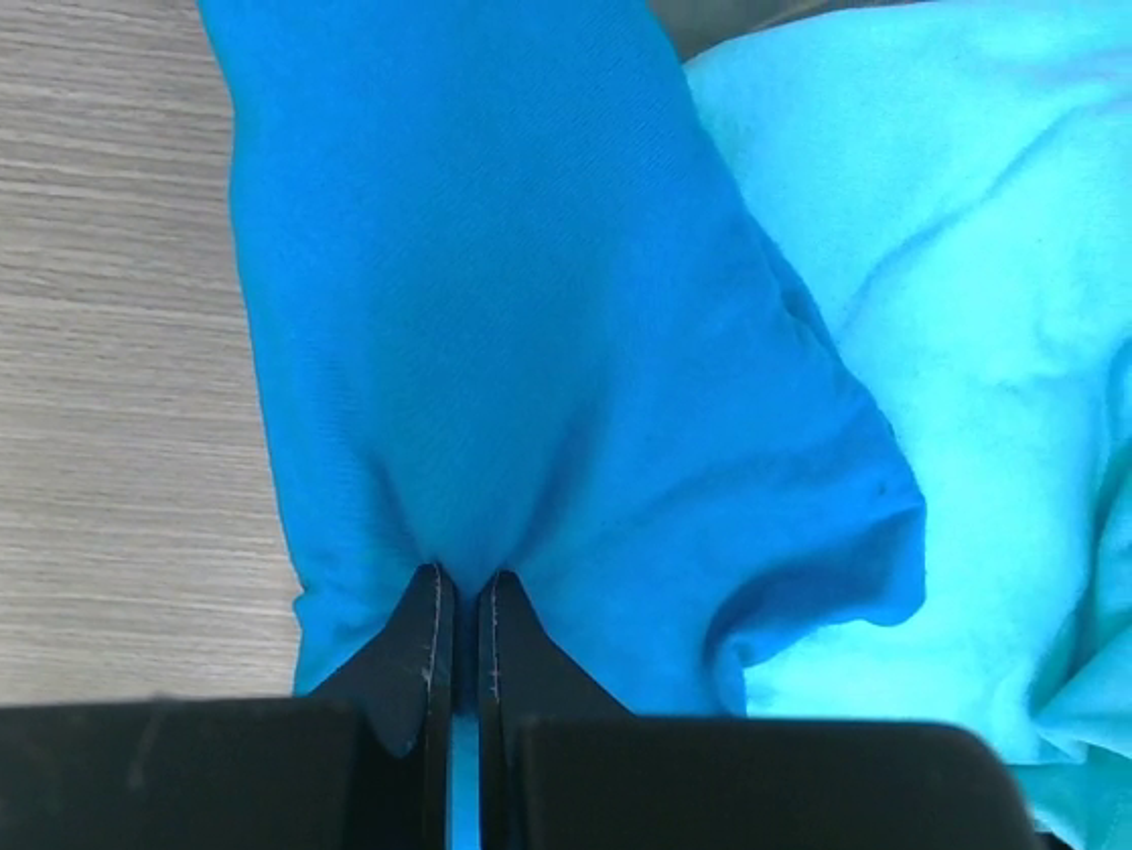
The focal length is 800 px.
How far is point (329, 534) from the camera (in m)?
0.153
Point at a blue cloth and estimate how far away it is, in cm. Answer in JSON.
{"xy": [544, 360], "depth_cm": 15.1}
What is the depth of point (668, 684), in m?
0.181
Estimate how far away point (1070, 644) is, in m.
0.223
